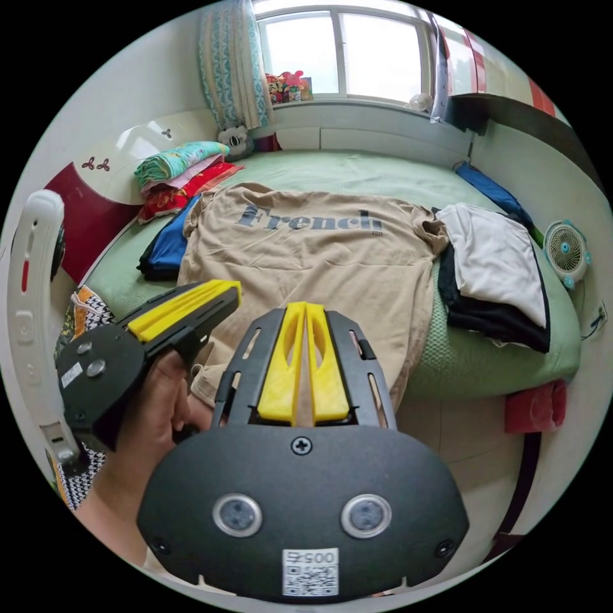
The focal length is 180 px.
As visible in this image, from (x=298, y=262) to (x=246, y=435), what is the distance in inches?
15.00

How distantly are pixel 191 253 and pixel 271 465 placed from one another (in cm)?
49.7

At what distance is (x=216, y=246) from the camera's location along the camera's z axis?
1.325ft

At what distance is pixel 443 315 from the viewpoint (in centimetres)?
28.5

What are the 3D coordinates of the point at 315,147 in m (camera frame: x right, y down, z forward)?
(0.061, -1.538, 1.291)

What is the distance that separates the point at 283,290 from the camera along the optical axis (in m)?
0.352

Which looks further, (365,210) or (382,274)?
(365,210)

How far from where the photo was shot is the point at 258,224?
0.471 metres

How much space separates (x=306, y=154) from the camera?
1127 millimetres

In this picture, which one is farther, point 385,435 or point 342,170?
point 342,170

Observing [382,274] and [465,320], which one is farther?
[382,274]

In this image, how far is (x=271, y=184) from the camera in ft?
2.309

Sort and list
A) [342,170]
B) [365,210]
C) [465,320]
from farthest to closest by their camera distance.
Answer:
[342,170] > [365,210] > [465,320]

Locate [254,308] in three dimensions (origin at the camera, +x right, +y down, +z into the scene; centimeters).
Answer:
(-10.9, -0.3, 34.6)

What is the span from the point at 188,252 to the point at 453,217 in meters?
0.700

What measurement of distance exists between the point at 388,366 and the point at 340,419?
21.7 centimetres

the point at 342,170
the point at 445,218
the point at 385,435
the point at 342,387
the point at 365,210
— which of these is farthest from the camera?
the point at 342,170

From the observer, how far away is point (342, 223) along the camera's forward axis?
0.468 metres

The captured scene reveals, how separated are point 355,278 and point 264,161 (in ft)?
4.586

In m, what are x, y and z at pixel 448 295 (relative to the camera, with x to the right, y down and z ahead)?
(0.266, -0.028, 0.281)

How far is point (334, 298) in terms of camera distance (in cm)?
32.9

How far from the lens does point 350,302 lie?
12.61 inches

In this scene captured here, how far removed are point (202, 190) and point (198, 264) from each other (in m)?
0.787
